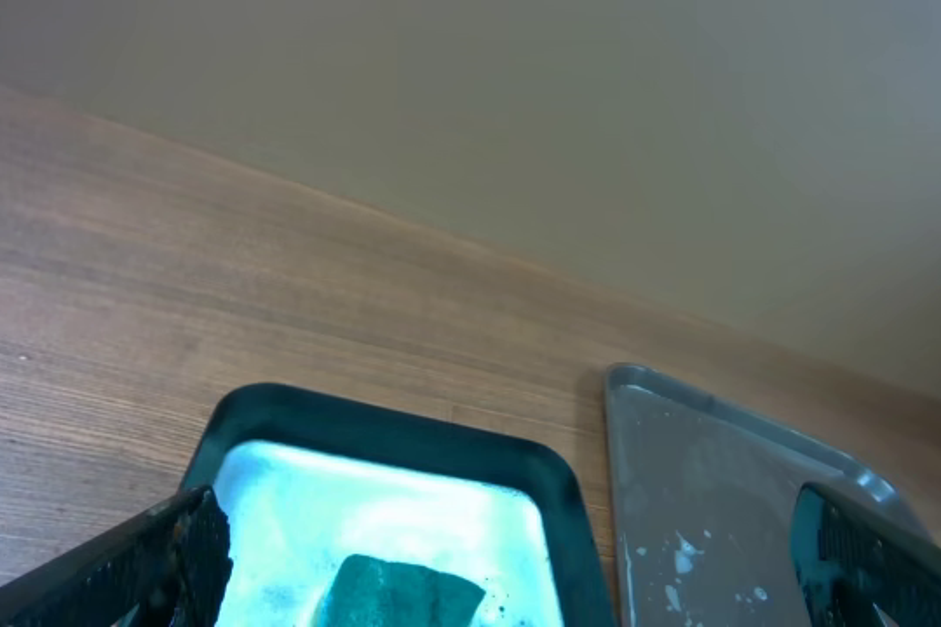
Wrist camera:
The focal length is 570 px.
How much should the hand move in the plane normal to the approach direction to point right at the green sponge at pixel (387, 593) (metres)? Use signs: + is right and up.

[-0.047, -0.121]

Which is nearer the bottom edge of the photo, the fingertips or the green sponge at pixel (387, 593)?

the green sponge at pixel (387, 593)

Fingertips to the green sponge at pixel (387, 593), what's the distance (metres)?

0.152

